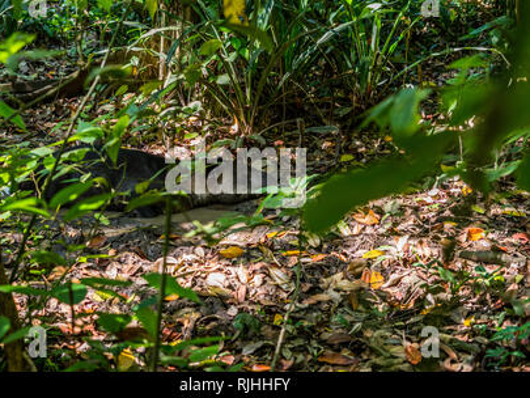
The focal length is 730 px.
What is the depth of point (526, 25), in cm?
129.1
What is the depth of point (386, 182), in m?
1.361
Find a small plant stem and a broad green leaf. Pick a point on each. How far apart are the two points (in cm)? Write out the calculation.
Small plant stem: at (162, 284), depth ≈ 234.3 cm
Broad green leaf: at (26, 207), depth ≈ 231.7 cm
Gap in the image plane ≈ 49.9 cm
Depth gap = 234.3 − 231.7 = 2.6 cm
Straight-line distance = √(gap in the image plane² + depth gap²) = √(49.9² + 2.6²) = 50.0 cm
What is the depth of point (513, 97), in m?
1.289
